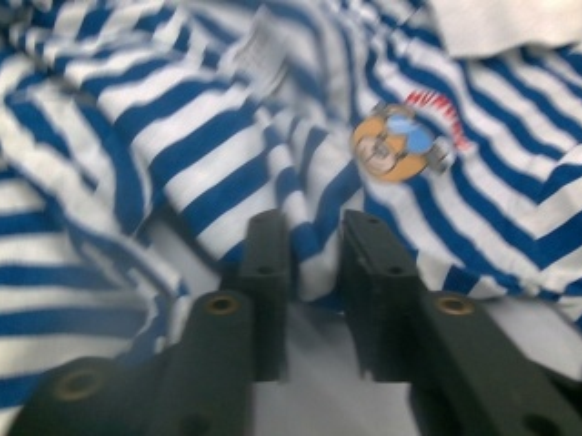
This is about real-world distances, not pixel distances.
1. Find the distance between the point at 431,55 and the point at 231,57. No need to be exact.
The straight-line distance between the point at 431,55 and the point at 231,57 is 9 cm.
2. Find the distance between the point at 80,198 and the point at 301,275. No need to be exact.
The straight-line distance between the point at 80,198 and the point at 301,275 is 7 cm.
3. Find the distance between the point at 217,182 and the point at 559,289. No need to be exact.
The straight-line distance between the point at 217,182 and the point at 559,289 is 10 cm.
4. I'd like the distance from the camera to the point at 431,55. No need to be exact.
Seen from the camera, the point at 431,55 lies at a depth of 18 cm.
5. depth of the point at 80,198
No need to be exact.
Seen from the camera, the point at 80,198 lies at a depth of 11 cm.
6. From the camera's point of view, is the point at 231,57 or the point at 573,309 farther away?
Of the two, the point at 573,309 and the point at 231,57, the farther is the point at 231,57.
